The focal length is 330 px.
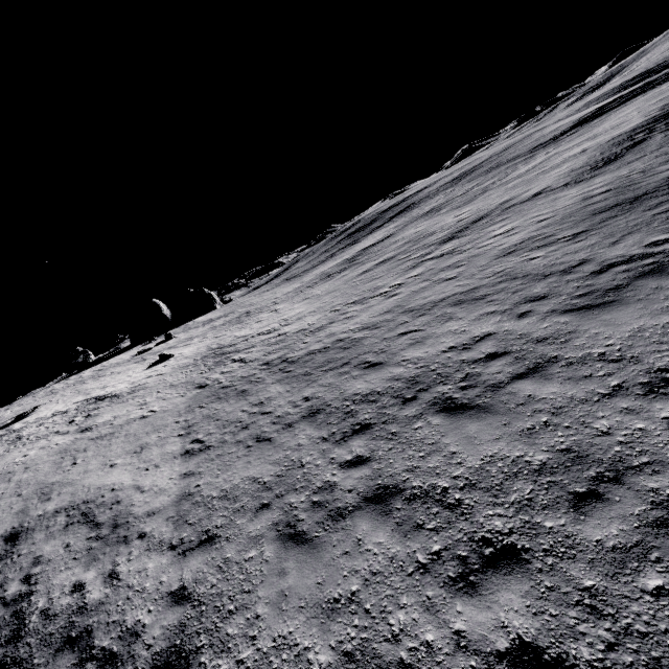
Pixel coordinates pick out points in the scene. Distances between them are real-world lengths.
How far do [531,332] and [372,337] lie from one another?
591cm

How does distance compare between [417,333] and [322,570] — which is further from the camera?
[417,333]

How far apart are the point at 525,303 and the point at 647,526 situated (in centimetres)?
680

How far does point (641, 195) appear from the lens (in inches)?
484

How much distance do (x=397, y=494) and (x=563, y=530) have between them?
248cm

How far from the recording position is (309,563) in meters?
5.53

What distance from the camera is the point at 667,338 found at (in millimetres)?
6043

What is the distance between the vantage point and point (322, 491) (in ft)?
22.5

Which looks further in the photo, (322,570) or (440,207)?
(440,207)

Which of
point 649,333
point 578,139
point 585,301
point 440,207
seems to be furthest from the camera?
point 440,207

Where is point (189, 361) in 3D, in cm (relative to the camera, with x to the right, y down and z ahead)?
(-1129, 208, 2609)

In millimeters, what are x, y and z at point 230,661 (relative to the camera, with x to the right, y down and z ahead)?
(-1478, 4642, 4754)

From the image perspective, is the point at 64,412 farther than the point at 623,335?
Yes

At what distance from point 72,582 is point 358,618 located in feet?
24.0

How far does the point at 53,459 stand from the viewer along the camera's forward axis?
15.2 m

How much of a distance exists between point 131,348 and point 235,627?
62507 millimetres

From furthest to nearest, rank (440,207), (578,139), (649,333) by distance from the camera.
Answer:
(440,207), (578,139), (649,333)

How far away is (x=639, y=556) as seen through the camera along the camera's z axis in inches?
144

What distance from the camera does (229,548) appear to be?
21.9 ft

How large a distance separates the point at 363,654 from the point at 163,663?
343cm

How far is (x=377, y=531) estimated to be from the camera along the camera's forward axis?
5473 millimetres

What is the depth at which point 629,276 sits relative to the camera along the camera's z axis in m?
8.22

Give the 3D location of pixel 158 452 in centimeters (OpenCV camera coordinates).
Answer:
(-639, 427, 1213)
